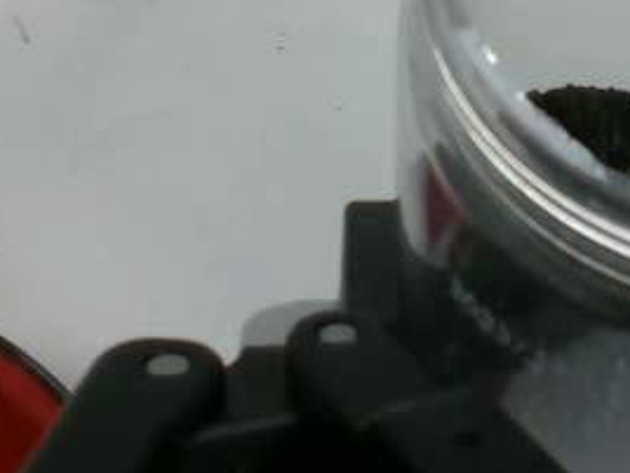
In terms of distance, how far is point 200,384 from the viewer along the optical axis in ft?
0.458

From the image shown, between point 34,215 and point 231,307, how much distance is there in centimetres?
5.7

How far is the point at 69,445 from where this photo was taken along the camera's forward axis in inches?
5.05

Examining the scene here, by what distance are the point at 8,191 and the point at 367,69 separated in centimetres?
10.5

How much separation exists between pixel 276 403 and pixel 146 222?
0.235 m

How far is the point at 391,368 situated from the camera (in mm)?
139

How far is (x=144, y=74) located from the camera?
1.295 ft

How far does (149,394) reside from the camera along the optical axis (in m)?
0.137

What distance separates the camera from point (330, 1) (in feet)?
1.350

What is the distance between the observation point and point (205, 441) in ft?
0.446

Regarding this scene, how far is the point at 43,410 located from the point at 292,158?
123 millimetres

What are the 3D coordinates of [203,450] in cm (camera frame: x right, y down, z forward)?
(-1.0, 2.0, 13.6)

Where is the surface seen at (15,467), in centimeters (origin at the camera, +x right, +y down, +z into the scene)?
(-6.0, 4.6, 29.7)

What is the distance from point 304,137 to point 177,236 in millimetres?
46

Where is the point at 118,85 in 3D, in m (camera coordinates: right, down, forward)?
(-0.054, -0.041, 0.392)

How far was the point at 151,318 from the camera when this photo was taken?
14.30 inches

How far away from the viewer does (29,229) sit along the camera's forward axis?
0.370m
